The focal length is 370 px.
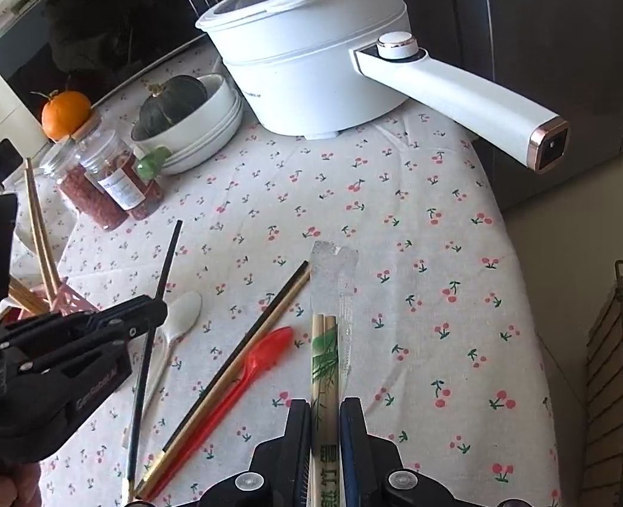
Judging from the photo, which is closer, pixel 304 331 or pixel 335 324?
pixel 335 324

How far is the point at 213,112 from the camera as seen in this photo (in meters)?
0.434

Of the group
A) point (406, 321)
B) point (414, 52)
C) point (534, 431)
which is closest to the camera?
point (534, 431)

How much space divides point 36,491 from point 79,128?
0.507 meters

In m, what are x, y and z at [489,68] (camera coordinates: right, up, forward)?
(0.222, 0.249, 0.395)

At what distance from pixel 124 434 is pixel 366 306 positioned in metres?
0.239

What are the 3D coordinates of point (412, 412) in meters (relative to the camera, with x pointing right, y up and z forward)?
(0.064, -0.098, 0.210)

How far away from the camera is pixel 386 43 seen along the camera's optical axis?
27.5 cm

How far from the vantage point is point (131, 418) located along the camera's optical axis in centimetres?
27.8

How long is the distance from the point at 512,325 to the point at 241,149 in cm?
38.0

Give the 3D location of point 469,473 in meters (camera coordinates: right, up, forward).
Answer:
(0.092, -0.125, 0.171)

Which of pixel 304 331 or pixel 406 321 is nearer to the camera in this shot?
pixel 406 321

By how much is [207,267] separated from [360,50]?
0.848 feet

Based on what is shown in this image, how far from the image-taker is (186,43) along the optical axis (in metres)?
0.535

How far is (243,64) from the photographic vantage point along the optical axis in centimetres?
35.7

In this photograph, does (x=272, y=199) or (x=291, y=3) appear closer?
(x=291, y=3)

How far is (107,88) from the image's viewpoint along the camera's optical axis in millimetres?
529

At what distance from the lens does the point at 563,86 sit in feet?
1.394

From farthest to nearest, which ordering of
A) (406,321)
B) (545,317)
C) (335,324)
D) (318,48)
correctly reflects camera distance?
(545,317) > (318,48) > (406,321) > (335,324)

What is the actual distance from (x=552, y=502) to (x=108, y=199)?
55.9cm

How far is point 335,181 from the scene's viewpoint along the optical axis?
0.368 m

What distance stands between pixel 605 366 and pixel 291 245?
0.384 metres

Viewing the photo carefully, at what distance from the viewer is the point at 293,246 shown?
0.335 m
